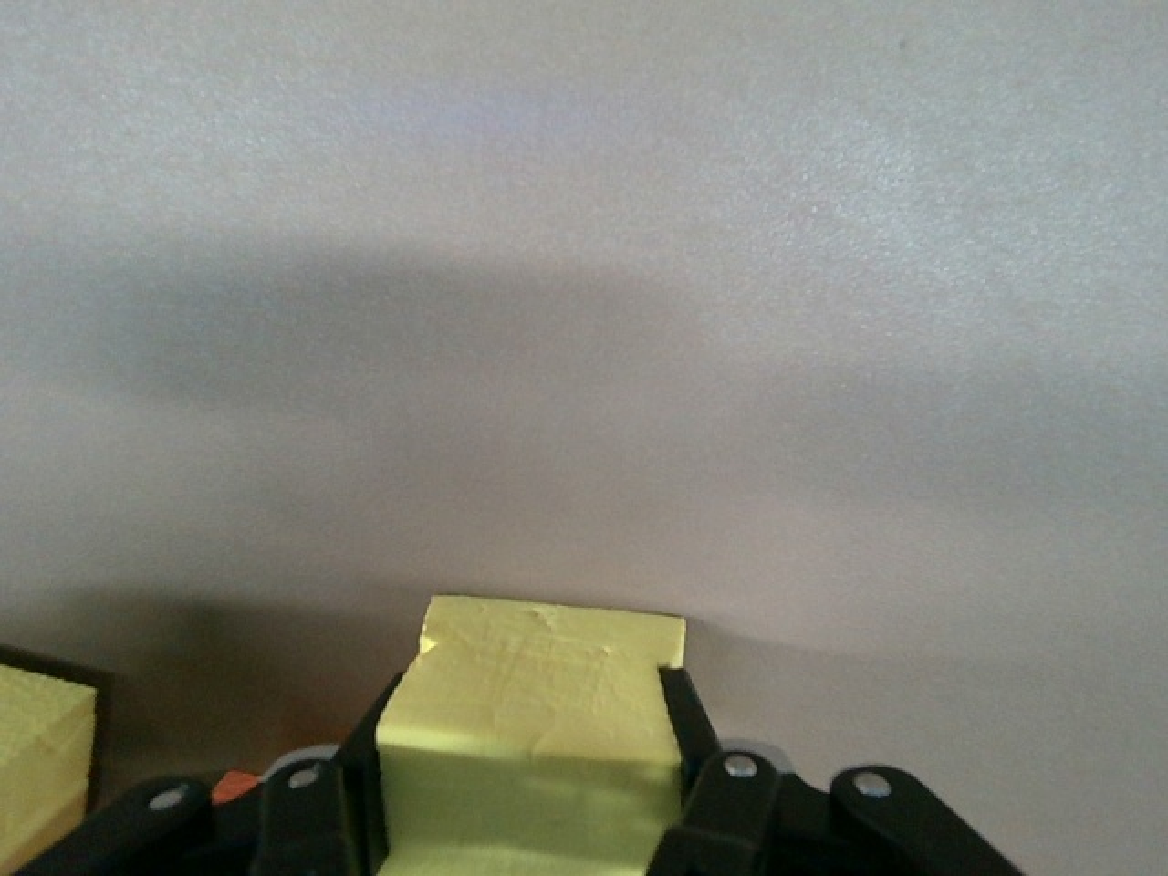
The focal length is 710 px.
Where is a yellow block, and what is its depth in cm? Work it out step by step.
Pixel: (530, 747)
Edge pixels: (378, 736), (672, 736)
Size in pixels = 672 - 378 = 294 px
Actual size ≈ 5.2 cm
Depth = focal length * actual size / size in pixels = 710 * 5.2 / 294 = 12.6 cm
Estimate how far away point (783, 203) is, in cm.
15.2
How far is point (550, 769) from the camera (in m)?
0.12
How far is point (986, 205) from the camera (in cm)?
15.0
